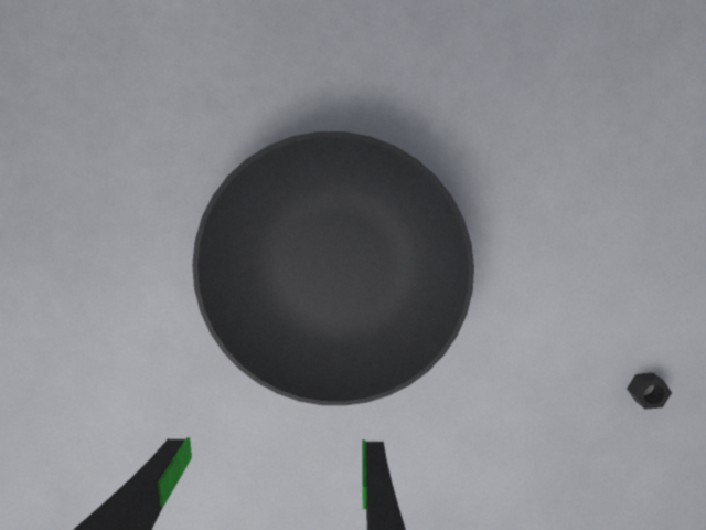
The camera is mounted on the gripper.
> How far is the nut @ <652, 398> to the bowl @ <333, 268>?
22.0 centimeters
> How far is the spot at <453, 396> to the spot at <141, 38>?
28.7 centimeters
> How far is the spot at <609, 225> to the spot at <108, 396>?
34.0 centimeters
